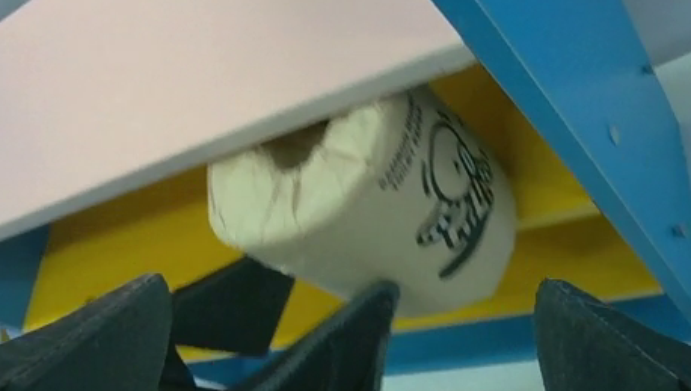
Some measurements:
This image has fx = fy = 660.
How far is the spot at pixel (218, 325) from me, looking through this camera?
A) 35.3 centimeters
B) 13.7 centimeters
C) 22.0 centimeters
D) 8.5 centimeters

A

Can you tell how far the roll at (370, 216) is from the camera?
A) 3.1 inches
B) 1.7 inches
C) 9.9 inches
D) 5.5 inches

C

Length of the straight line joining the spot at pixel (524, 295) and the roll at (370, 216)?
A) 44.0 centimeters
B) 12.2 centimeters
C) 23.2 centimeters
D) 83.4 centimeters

C

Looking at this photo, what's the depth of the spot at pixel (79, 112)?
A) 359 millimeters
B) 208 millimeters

A

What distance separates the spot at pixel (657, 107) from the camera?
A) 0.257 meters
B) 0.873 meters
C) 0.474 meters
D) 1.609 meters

C

